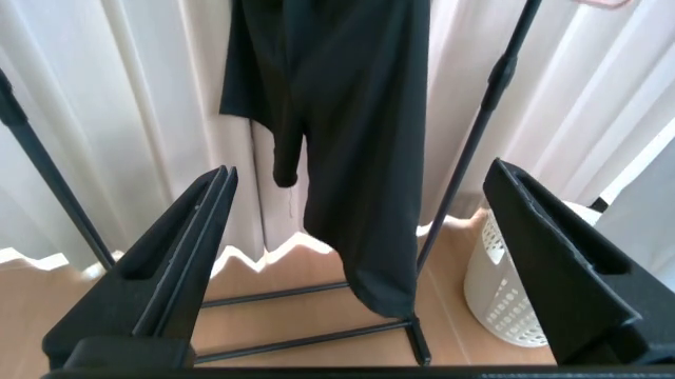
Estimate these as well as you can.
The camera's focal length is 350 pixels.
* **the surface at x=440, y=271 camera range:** 1272 mm.
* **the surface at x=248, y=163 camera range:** 918 mm.
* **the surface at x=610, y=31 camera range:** 863 mm.
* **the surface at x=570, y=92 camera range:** 986 mm.
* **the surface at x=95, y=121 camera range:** 786 mm.
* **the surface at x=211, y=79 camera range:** 777 mm.
